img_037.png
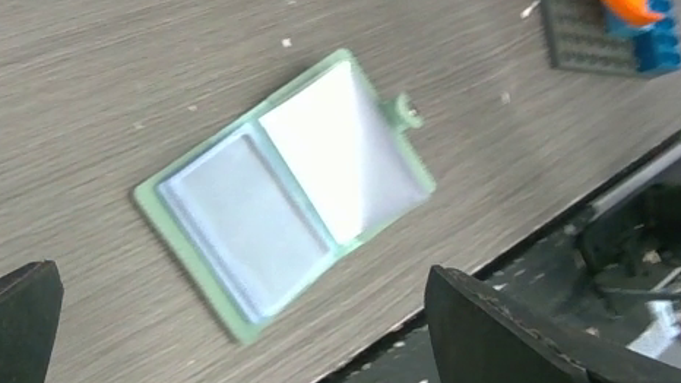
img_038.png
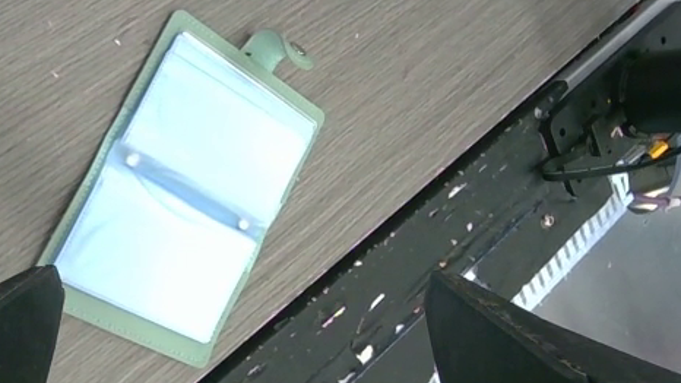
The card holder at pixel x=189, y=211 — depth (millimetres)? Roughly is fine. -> Approx. 326 mm
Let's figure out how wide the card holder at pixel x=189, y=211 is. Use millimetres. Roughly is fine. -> Approx. 101 mm
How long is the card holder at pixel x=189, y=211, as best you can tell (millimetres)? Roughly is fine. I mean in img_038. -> Approx. 174 mm
